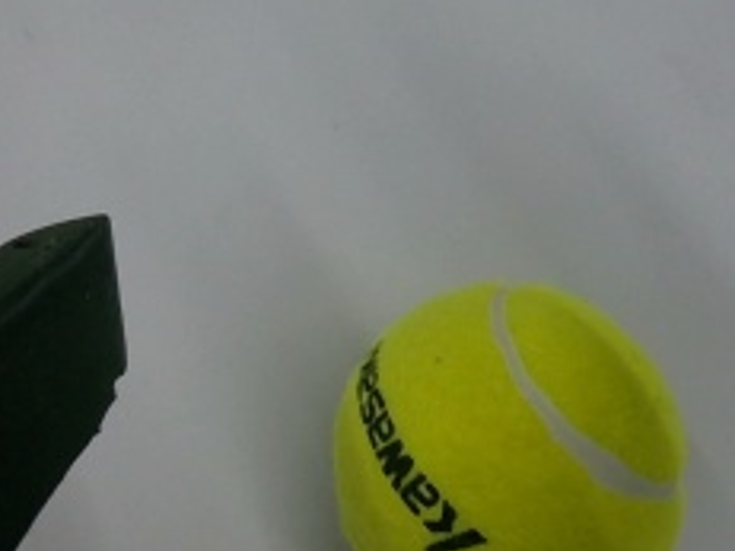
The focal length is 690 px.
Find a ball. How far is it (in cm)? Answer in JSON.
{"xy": [510, 437], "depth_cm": 10.8}
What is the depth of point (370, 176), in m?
0.190
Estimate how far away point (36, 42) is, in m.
0.194
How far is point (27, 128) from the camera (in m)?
0.185
